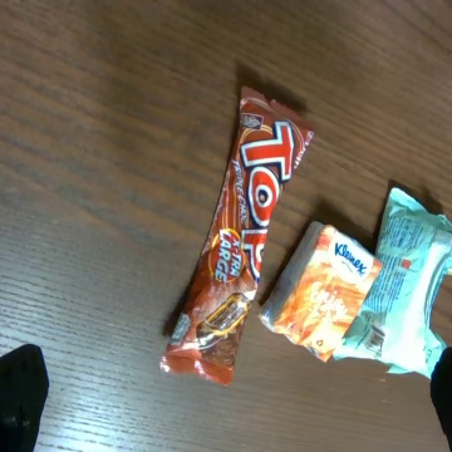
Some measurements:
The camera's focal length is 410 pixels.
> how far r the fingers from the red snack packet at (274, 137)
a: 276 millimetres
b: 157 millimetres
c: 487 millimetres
b: 157 millimetres
